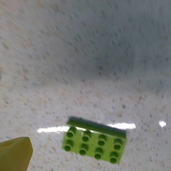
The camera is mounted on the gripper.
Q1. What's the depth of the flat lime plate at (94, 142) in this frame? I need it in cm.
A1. 14.8cm

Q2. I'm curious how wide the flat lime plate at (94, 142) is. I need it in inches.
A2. 1.4in

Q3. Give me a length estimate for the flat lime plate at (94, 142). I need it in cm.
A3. 6.1cm

